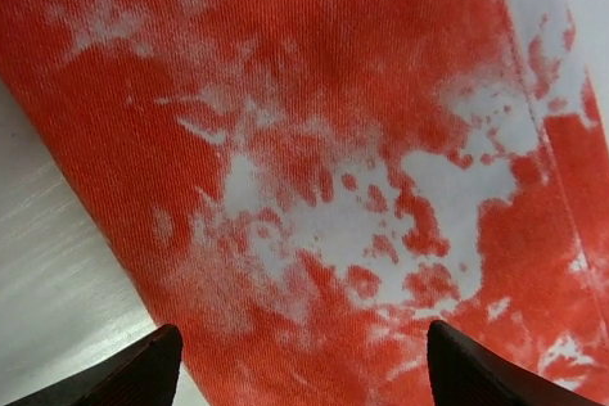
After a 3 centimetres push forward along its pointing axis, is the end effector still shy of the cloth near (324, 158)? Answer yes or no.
yes
